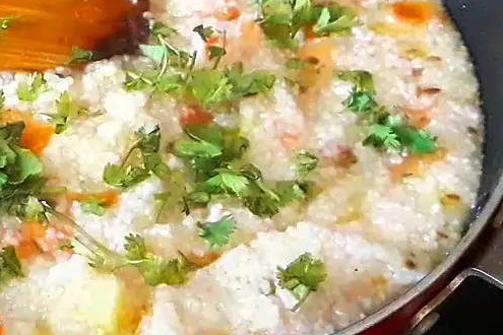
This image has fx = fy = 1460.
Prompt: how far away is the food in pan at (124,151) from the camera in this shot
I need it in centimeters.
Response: Approximately 41 cm.

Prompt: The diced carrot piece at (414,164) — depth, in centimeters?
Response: Approximately 42 cm.

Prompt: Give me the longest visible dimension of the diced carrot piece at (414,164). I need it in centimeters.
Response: Approximately 2 cm.

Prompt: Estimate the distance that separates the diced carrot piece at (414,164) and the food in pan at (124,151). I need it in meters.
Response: Approximately 0.08 m.

